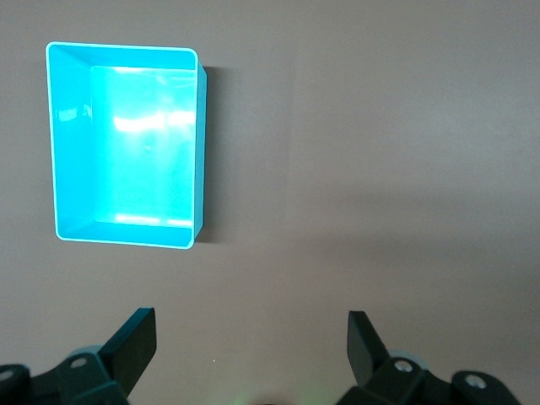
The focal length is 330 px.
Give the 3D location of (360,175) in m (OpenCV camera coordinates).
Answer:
(0.167, -0.059, 0.622)

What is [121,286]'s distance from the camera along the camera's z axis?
0.680 m

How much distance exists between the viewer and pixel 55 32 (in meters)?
0.598

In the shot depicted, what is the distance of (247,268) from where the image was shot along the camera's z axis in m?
0.663

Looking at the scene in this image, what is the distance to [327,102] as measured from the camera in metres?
0.602

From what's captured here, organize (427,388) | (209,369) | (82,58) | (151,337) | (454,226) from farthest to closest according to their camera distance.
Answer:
(209,369), (454,226), (82,58), (151,337), (427,388)

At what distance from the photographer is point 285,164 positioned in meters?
0.624

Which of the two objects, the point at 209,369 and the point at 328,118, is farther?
the point at 209,369

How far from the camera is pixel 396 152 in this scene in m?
0.612

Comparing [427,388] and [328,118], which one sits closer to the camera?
[427,388]

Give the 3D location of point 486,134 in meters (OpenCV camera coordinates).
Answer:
(0.396, -0.132, 0.600)

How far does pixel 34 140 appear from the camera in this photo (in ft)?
2.080

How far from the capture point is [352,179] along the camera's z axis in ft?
2.047

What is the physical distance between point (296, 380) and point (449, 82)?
2.190ft

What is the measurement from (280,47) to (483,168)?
0.441 m

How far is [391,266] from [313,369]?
278mm

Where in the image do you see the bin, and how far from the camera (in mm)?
(200, 143), 584 mm

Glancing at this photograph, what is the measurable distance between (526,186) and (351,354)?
0.657 m
